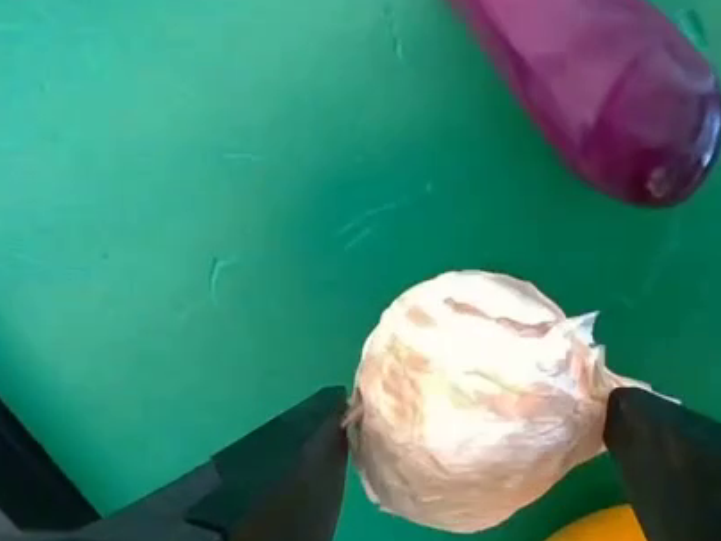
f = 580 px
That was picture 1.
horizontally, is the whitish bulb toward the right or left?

right

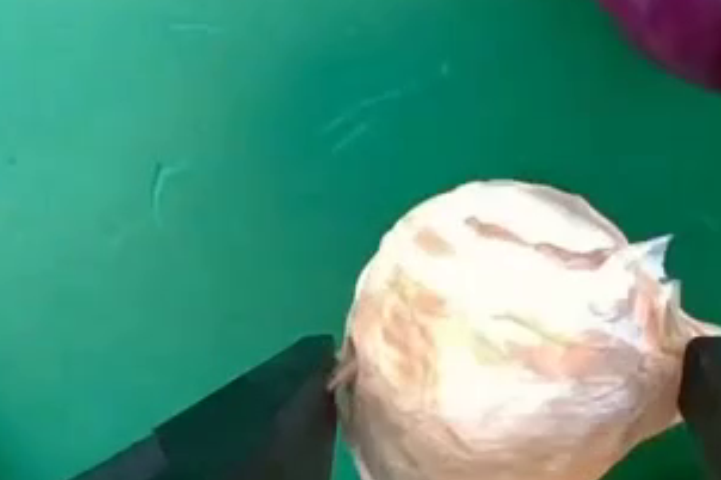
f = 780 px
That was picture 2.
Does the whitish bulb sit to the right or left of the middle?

right

